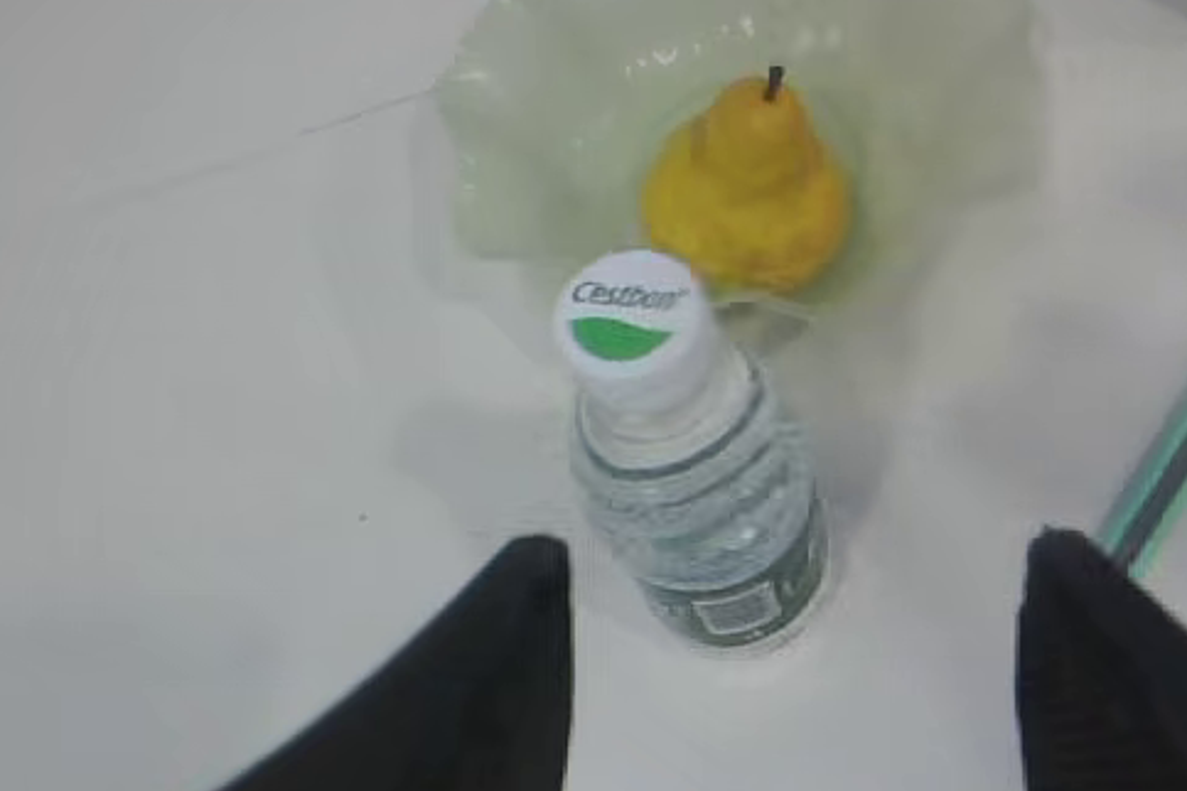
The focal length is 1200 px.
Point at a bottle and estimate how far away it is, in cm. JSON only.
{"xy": [689, 453], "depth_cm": 26.8}
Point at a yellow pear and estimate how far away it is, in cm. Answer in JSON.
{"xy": [745, 192], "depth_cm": 40.1}
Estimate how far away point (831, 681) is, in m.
0.38
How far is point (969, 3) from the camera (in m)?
0.46
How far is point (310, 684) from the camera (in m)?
0.40
